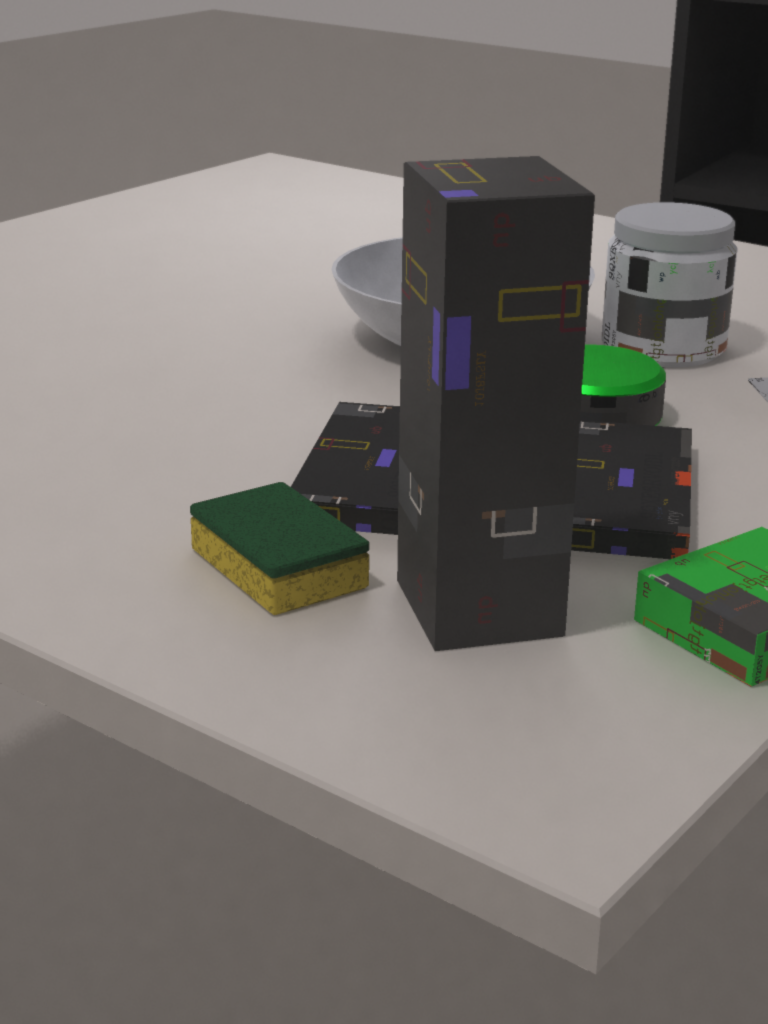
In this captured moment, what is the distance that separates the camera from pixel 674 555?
0.830 metres

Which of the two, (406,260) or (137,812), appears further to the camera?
(137,812)

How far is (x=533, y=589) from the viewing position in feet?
2.429

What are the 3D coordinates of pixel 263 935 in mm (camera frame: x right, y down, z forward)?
(-111, 391, 1470)

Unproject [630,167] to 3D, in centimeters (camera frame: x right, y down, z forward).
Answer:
(66.2, -92.6, 428.0)

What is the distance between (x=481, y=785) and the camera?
2.119 ft

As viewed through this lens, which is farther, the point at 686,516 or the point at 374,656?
the point at 686,516

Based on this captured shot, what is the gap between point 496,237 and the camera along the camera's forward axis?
66.3 cm

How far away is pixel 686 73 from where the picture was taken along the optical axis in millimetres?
1961

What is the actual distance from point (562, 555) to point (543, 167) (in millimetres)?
176

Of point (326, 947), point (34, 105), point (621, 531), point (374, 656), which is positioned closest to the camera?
point (374, 656)

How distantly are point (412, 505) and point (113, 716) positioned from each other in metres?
0.170

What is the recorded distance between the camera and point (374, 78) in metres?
5.440

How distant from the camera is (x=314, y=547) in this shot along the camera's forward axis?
0.780 m

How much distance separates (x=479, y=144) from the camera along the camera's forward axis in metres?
4.519

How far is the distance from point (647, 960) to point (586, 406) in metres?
0.683

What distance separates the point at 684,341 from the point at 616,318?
5.0 centimetres
